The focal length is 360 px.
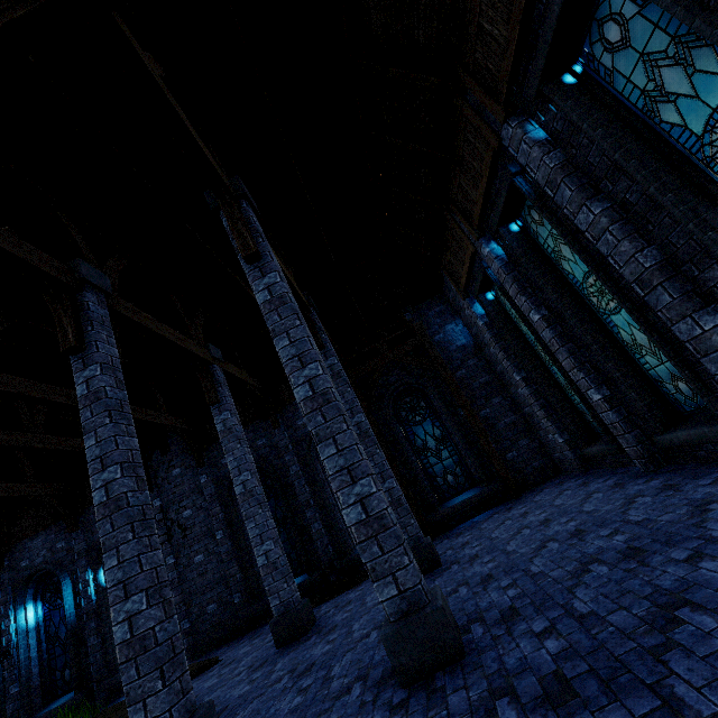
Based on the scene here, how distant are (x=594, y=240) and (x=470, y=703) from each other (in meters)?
5.54

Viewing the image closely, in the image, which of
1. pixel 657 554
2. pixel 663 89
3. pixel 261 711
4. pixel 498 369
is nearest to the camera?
pixel 657 554

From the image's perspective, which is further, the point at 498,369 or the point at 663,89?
the point at 498,369

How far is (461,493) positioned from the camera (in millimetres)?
11422

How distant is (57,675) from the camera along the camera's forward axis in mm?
11750

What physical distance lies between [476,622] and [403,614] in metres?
1.04

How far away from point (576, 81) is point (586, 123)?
2.32 feet

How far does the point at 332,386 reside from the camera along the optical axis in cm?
483

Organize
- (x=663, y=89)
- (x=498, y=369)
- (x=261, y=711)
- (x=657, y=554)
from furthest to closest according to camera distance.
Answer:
(x=498, y=369) → (x=261, y=711) → (x=663, y=89) → (x=657, y=554)

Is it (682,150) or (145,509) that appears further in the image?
(145,509)

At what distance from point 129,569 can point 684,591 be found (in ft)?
18.6

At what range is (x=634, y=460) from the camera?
679 cm

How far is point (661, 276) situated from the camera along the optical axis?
174 inches

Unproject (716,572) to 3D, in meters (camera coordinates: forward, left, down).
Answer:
(2.91, -2.90, 1.73)

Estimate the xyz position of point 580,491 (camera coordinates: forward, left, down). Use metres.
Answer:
(7.57, -4.67, 2.80)

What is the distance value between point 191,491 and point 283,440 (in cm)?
369

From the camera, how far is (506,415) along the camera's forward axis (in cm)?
1154

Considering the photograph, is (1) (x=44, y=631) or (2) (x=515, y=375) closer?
(2) (x=515, y=375)

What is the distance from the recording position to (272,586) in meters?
7.72

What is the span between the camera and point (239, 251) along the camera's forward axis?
18.5 feet

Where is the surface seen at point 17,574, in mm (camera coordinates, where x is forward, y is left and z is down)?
(12625, 12013, 7595)

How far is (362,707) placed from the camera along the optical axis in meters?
3.57

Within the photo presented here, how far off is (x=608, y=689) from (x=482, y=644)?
60.0 inches
